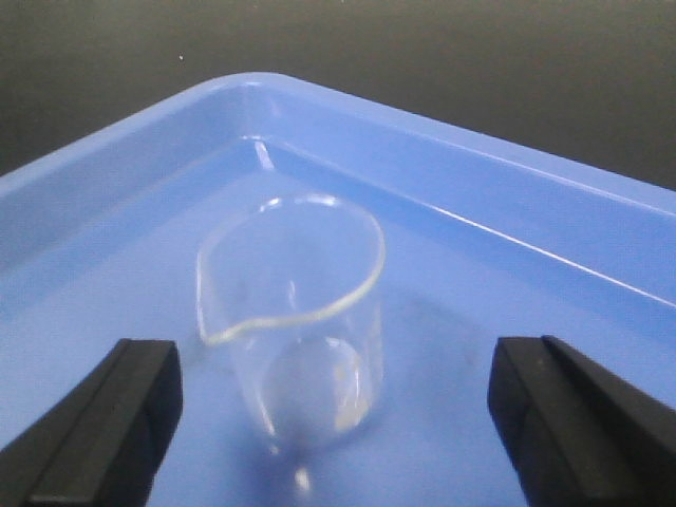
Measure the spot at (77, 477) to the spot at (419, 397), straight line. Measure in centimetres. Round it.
The spot at (419, 397) lies at a distance from the spot at (77, 477) of about 12 centimetres.
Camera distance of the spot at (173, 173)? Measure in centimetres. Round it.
The spot at (173, 173) appears at a camera distance of 27 centimetres.
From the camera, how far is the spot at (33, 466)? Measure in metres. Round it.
The depth of the spot at (33, 466) is 0.07 metres.
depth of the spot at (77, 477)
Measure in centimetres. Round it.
From the viewpoint of this photo, the spot at (77, 477) is 7 centimetres away.
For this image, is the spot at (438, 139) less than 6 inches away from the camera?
No
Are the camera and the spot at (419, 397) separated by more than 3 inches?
Yes
